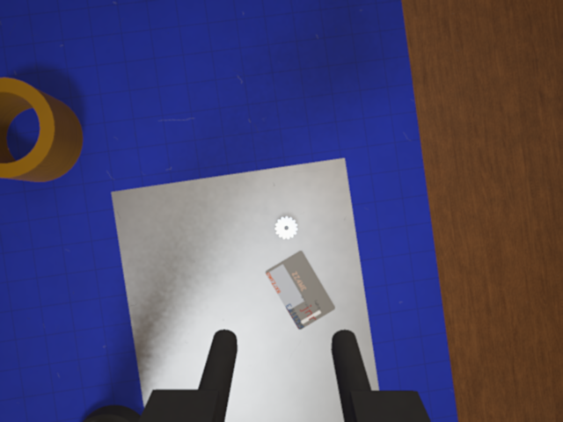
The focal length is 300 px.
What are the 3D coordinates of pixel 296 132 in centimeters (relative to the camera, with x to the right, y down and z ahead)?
(1.8, -9.9, 37.3)

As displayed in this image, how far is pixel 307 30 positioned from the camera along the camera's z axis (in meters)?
0.374

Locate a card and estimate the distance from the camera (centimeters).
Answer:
(300, 290), 37.3 centimeters

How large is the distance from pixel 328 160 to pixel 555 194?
4.830 feet

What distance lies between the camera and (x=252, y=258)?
1.220 feet

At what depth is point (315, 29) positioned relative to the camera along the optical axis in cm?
37.4

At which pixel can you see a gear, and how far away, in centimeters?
[290, 228], 36.4 centimeters

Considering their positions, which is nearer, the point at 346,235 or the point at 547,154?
the point at 346,235

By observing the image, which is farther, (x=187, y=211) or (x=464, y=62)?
(x=464, y=62)

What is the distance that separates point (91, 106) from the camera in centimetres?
36.6

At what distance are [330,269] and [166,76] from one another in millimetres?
314

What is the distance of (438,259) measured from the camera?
4.233 ft

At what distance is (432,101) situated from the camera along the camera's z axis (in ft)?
4.225

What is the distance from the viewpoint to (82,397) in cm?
36.6

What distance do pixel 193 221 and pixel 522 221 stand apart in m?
1.490

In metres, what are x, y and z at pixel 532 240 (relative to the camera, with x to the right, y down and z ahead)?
(1.097, 0.129, 1.303)

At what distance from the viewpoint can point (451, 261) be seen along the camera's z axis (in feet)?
4.238

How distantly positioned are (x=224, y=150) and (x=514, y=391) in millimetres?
1671
